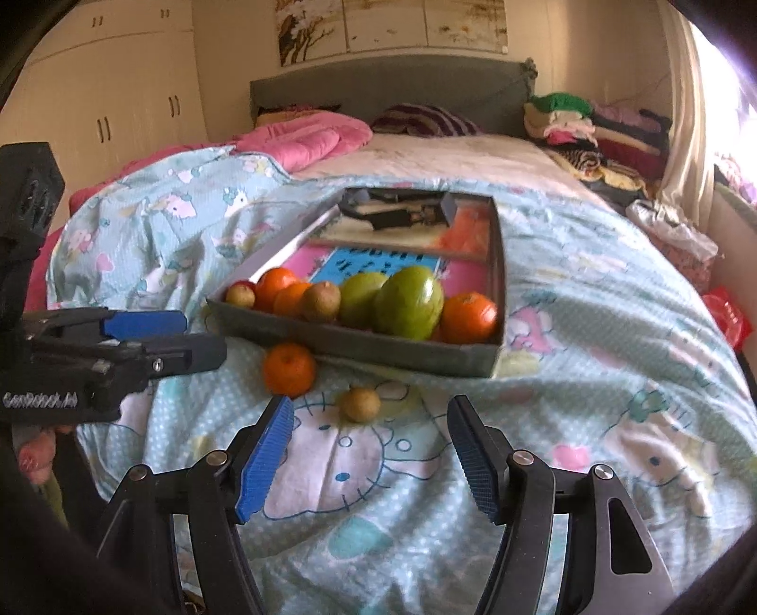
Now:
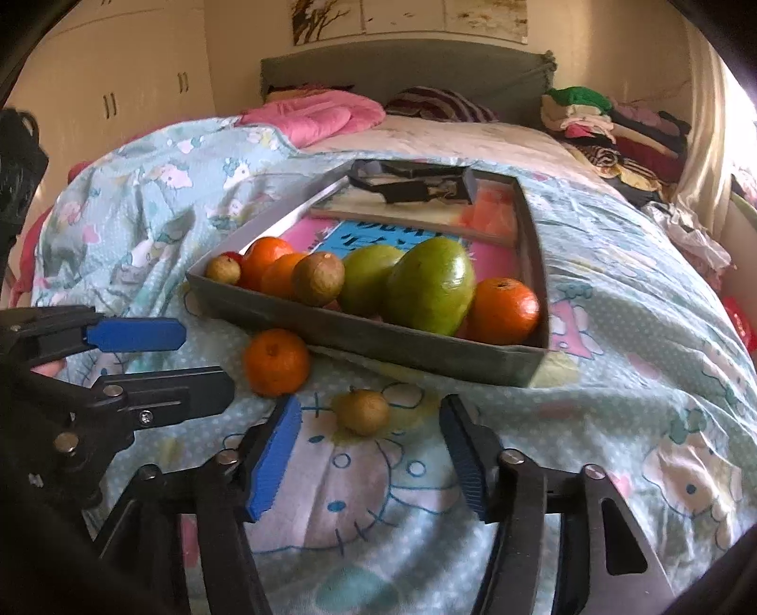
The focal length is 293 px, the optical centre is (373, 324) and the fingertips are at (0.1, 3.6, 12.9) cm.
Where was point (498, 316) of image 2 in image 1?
[462, 324]
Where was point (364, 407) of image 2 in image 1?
[361, 401]
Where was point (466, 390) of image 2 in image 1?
[439, 382]
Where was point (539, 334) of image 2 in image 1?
[497, 336]
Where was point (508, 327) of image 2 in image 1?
[471, 332]
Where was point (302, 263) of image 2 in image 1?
[308, 291]
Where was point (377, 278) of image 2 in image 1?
[366, 299]
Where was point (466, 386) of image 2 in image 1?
[440, 379]
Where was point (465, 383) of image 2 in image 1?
[439, 377]
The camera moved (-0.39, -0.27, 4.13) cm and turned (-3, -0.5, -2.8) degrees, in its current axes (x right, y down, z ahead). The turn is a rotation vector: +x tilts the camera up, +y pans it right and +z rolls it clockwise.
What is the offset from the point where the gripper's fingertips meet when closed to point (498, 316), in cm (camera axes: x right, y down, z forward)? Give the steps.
In image 1: (462, 324)
Lens distortion: too large to triangulate
Estimated depth ≈ 13.1 cm
Right of the camera ≈ 6.0 cm
Down from the camera ≈ -0.4 cm
From the fingertips = (right, down, depth) − fingertips = (6.0, -0.4, 13.1) − (0.1, 3.6, 12.9) = (5.9, -4.0, 0.2) cm
Between the fingers? no
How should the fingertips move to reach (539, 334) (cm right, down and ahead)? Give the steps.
In image 1: (497, 336)
Lens distortion: too large to triangulate
Estimated depth ≈ 12.2 cm
Right of the camera ≈ 7.8 cm
Down from the camera ≈ 0.5 cm
From the fingertips = (right, down, depth) − fingertips = (7.8, 0.5, 12.2) − (0.1, 3.6, 12.9) = (7.7, -3.1, -0.7) cm
Between the fingers? no
